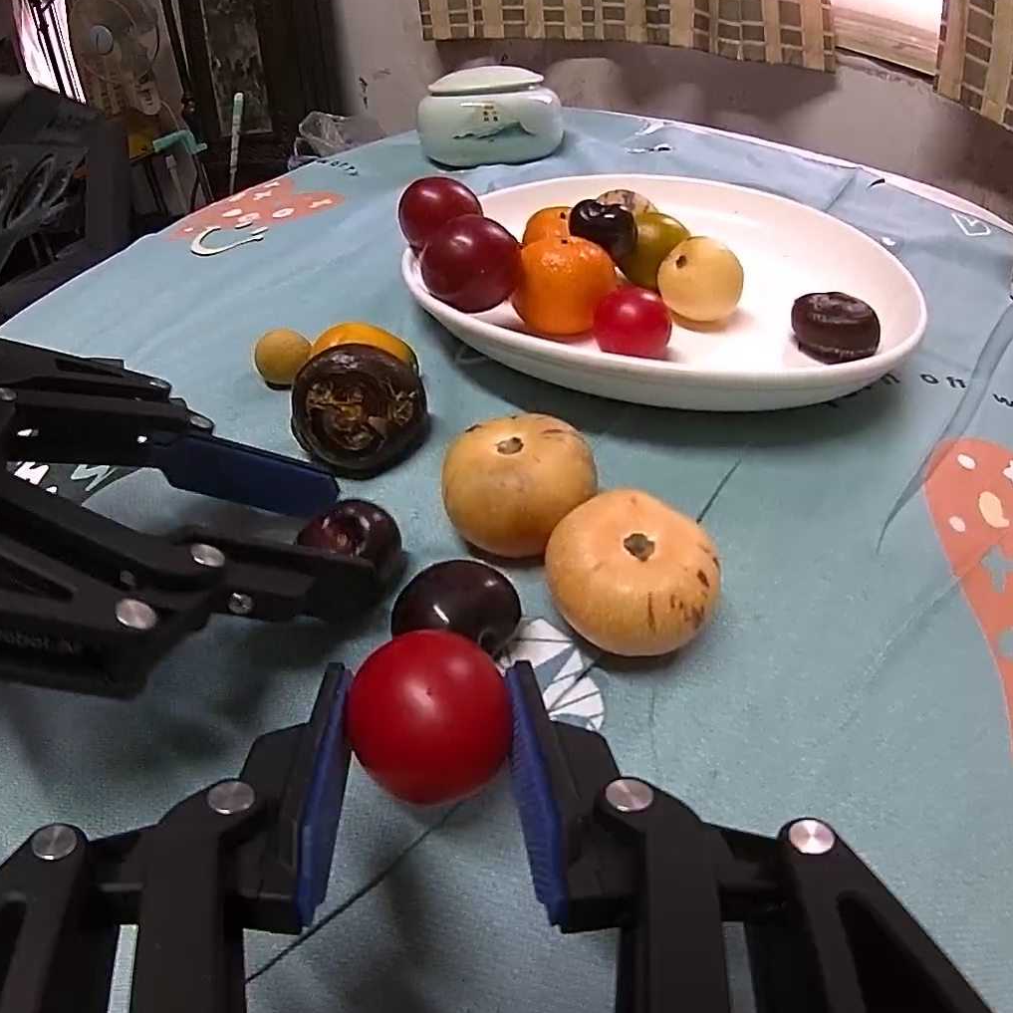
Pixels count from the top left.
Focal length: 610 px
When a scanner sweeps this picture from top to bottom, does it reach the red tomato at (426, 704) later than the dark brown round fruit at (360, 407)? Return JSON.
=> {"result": "yes"}
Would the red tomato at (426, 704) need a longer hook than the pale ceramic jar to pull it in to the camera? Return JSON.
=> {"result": "no"}
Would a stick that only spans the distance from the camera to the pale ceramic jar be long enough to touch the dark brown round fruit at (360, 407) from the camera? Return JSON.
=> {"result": "yes"}
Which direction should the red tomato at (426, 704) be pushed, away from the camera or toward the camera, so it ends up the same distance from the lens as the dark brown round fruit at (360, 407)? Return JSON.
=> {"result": "away from the camera"}
